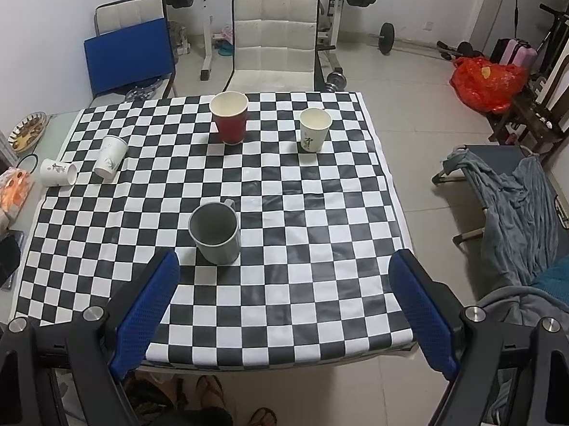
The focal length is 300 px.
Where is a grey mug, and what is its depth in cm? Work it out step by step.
Location: (215, 232)
Edges: (191, 237), (239, 231)
Apparent size = sqrt((239 - 191)**2 + (237 - 231)**2) = 48 px
Real size ~ 8.7 cm
Depth = focal length * real size / apparent size = 300 * 8.7 / 48 = 54.4 cm
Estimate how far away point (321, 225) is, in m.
0.61
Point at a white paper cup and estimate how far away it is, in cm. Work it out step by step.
Location: (314, 130)
Edges: (315, 107), (315, 153)
Apparent size = 153 - 107 = 46 px
Real size ~ 10.9 cm
Depth = focal length * real size / apparent size = 300 * 10.9 / 46 = 71.1 cm
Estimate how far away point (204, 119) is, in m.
0.79
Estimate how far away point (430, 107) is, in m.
2.09
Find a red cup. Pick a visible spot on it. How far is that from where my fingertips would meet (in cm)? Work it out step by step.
Where the fingertips would meet: pixel (285, 254), depth ~ 12.9 cm
Red cup: pixel (230, 118), depth ~ 65.3 cm
Forward = object depth - fingertip depth = 65.3 - 12.9 = 52.4 cm
Right of the fingertips ~ -11.8 cm
Down from the fingertips ~ -15.7 cm
Total distance = sqrt(forward**2 + right**2 + down**2) = sqrt(52.4**2 + (-11.8)**2 + (-15.7)**2) = 56.0 cm
